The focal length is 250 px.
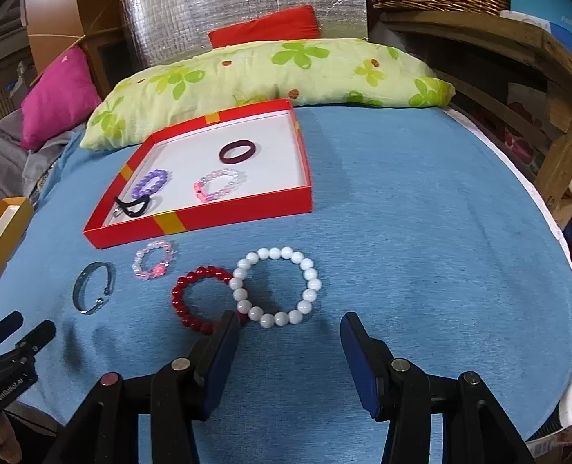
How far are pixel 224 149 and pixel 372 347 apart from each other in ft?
1.014

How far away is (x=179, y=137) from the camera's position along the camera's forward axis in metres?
0.413

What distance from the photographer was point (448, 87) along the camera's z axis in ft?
1.320

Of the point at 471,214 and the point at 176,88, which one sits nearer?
the point at 471,214

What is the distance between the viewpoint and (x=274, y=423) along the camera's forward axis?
12.5cm

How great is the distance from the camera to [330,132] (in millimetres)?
351

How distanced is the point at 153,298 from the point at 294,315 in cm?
12.5

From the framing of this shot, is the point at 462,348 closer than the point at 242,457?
No

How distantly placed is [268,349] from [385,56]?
0.546m

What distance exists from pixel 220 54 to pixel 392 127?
1.258ft

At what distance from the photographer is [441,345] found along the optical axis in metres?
0.140

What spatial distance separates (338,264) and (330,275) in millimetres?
12

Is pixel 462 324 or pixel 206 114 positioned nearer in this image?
pixel 462 324

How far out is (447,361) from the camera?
0.133 metres

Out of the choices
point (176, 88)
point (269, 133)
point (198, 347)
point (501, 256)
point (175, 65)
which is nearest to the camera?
point (198, 347)

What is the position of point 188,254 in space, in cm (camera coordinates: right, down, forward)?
(-8.9, 1.9, 21.9)

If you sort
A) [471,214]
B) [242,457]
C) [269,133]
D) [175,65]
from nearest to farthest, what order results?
[242,457] < [471,214] < [269,133] < [175,65]

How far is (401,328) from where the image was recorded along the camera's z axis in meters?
0.151

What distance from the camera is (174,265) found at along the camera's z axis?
0.696 feet

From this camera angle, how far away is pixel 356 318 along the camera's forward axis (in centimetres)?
10.7

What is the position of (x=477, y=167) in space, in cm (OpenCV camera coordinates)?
(26.7, -9.6, 26.9)

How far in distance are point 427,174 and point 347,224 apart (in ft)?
0.445

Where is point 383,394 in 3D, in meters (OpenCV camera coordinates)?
(0.031, 0.051, 0.062)
